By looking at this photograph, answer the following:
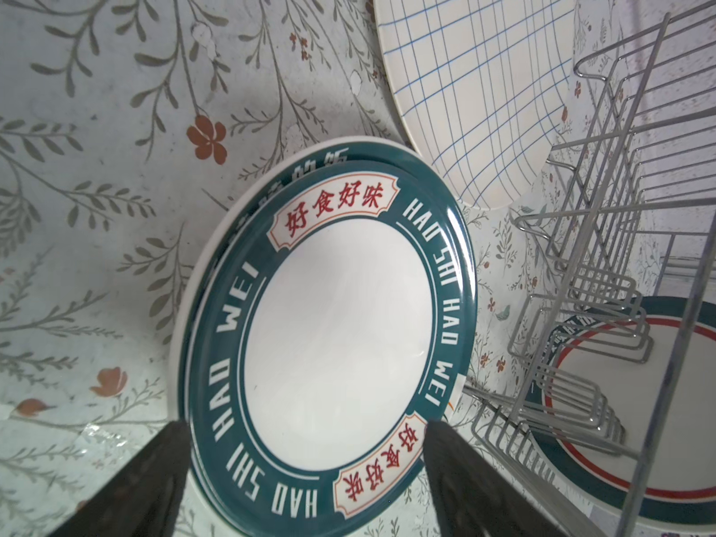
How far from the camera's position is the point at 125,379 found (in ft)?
0.36

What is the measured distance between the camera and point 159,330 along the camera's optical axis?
118 mm

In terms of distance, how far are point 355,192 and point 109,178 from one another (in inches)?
4.11

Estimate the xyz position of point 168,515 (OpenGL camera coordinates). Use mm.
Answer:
(-54, -67, -78)

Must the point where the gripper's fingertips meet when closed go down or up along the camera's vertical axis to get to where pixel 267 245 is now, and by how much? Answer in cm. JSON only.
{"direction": "up", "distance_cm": 5.9}

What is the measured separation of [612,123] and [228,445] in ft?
1.87

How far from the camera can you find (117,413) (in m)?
0.11

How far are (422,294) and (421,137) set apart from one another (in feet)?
0.31

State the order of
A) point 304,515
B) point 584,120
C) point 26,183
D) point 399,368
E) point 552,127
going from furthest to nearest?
point 584,120 > point 552,127 > point 399,368 > point 304,515 > point 26,183

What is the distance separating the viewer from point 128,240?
10.7cm

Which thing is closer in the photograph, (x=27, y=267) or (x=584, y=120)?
(x=27, y=267)

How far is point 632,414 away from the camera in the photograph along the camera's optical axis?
29.9 centimetres

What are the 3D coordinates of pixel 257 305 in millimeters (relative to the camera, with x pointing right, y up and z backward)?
(-45, -15, -126)

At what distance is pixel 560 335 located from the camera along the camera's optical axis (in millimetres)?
365

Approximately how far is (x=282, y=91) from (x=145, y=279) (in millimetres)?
105

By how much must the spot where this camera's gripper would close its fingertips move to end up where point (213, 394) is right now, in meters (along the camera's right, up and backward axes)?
(-0.040, 0.004, -0.018)

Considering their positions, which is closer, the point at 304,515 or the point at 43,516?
the point at 43,516

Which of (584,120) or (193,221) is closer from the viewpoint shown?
(193,221)

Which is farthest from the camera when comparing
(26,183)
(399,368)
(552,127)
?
(552,127)

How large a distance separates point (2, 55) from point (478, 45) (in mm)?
269

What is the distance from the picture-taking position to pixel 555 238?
1.264ft

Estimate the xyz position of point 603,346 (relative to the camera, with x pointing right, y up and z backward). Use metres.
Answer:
(0.236, -0.072, -0.341)

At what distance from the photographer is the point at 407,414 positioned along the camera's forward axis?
20.7cm

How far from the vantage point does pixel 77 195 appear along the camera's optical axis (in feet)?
0.31

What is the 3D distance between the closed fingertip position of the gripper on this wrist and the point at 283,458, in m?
0.07

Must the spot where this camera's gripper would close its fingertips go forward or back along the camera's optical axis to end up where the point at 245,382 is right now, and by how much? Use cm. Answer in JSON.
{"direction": "forward", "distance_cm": 3.6}
